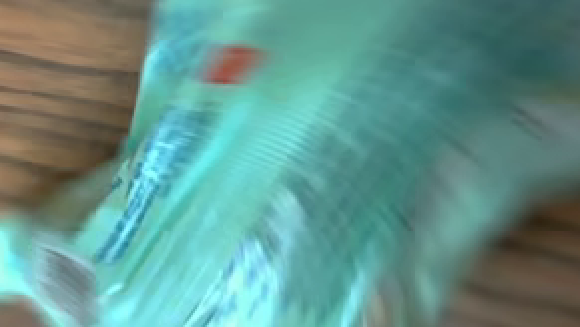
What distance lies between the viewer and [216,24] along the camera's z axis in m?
0.109

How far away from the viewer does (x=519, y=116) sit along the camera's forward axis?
0.113 metres

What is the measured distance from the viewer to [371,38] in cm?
10.8

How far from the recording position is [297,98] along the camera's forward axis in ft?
0.354

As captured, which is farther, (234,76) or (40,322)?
(40,322)

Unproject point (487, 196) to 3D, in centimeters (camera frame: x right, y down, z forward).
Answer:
(3.2, 0.6, 11.9)

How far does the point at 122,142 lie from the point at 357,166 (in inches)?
1.79

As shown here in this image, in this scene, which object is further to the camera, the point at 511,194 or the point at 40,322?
the point at 40,322

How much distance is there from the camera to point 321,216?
0.113m

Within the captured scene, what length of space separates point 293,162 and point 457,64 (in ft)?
0.096

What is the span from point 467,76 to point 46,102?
0.076m

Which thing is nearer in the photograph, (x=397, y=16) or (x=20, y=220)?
(x=397, y=16)

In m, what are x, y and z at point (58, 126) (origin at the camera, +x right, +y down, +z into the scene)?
(-0.046, -0.008, 0.125)

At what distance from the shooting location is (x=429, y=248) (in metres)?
0.122

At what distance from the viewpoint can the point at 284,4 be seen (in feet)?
0.352

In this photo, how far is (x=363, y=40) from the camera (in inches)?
4.23

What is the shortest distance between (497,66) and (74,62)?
0.073 meters

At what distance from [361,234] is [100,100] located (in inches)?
2.15

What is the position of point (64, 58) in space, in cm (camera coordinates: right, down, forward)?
(-4.3, -2.0, 12.0)

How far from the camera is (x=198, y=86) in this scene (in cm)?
11.0

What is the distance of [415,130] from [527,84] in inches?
0.70
